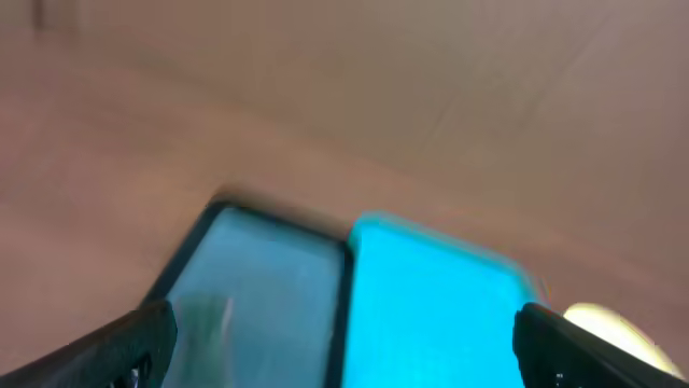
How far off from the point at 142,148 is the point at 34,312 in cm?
26.7

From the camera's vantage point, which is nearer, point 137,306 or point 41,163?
point 137,306

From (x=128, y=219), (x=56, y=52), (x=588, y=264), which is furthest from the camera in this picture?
(x=588, y=264)

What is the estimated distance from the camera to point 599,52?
1.813ft

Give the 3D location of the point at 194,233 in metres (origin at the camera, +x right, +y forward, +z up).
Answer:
(-0.176, 0.405, -0.044)

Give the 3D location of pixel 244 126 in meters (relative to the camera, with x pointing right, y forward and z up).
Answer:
(-0.188, 0.649, 0.127)

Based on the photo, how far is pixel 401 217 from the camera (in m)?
0.610

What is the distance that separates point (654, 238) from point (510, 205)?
1.073ft

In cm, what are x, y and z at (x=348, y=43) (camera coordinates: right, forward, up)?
(0.4, 58.4, 25.4)

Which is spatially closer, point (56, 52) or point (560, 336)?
point (560, 336)

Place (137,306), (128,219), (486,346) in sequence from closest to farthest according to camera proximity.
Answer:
(137,306) → (128,219) → (486,346)

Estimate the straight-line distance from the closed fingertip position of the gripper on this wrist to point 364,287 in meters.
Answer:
0.367

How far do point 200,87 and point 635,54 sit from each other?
74.0cm

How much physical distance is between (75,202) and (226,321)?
0.755 ft

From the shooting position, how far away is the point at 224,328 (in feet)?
1.080

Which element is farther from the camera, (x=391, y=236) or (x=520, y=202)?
(x=520, y=202)

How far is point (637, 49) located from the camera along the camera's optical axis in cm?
54.4

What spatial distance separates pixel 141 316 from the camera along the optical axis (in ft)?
0.262

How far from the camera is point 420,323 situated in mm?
439

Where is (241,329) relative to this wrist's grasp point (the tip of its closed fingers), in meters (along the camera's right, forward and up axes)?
(-0.103, 0.252, -0.100)

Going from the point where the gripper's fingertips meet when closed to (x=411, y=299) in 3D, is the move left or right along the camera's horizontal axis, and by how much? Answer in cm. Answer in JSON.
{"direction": "right", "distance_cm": 8.9}

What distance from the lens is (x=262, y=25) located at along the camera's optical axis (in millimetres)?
582

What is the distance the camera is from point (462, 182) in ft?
2.344

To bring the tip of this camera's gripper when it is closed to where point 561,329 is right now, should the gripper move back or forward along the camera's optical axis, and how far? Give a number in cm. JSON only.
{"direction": "back", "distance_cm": 1.8}

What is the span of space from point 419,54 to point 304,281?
0.413 m

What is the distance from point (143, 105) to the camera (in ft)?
1.915

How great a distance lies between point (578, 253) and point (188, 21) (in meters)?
0.895
